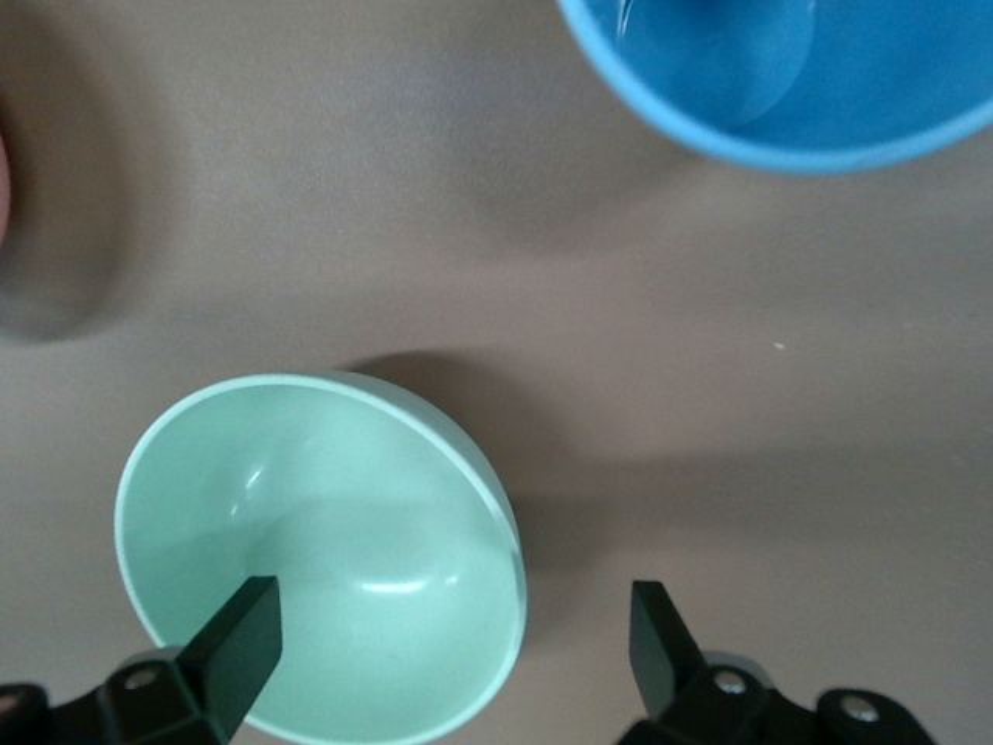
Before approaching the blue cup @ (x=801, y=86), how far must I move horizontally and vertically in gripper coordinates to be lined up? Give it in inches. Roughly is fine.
The sideways and vertical offset from the gripper's axis to the blue cup @ (x=801, y=86) is 4 inches to the right and 5 inches up.
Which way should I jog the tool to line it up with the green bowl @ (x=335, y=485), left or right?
Should be left.
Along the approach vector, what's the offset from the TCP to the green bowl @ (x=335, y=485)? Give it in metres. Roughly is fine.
That'd be 0.06 metres.
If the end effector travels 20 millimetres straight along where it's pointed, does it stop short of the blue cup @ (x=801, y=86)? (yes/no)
No
